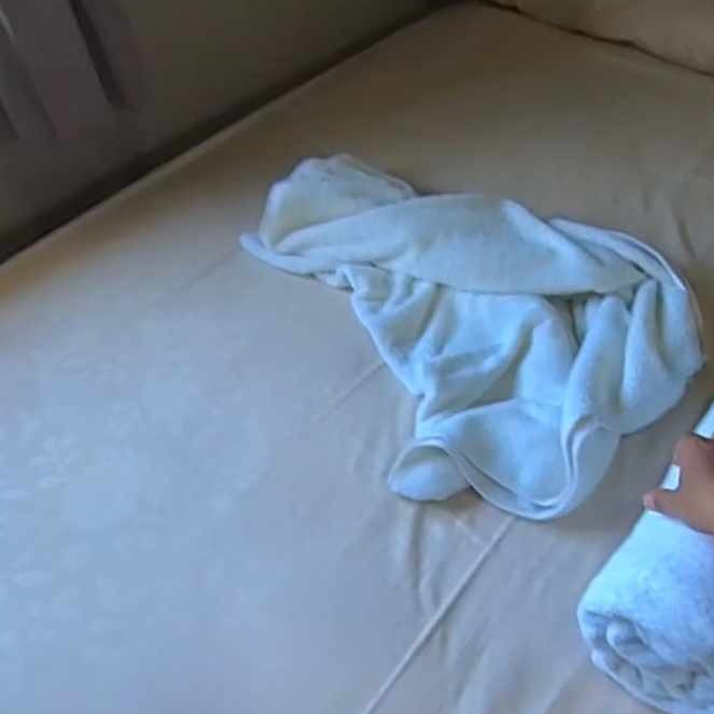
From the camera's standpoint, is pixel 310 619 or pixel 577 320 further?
pixel 577 320

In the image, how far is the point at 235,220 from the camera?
993 millimetres

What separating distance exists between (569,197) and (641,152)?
0.15 metres

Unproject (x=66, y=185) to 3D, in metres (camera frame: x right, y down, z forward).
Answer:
(-0.419, -0.247, 1.143)

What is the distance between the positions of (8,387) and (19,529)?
0.609 feet

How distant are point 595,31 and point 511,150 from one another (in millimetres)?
421

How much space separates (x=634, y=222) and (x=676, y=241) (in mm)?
73

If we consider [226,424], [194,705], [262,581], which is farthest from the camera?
[226,424]

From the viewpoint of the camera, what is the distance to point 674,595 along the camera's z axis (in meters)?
0.47

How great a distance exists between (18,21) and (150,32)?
29.4cm

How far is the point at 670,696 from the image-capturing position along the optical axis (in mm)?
513

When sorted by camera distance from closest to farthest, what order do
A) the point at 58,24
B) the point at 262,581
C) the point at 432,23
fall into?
the point at 262,581 < the point at 58,24 < the point at 432,23

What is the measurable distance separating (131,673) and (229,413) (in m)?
0.27

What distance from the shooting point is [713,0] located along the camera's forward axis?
1187mm

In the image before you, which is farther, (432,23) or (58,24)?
(432,23)

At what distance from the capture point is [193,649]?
602 mm

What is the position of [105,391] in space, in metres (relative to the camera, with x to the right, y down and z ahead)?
(-0.262, 0.040, 0.806)

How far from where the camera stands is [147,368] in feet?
2.70

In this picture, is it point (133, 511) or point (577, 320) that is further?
point (577, 320)

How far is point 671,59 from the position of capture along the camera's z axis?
125.7 centimetres

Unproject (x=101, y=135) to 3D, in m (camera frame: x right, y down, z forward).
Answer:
(-0.336, -0.294, 1.047)

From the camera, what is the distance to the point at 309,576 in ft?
2.10

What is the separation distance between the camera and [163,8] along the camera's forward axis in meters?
1.18
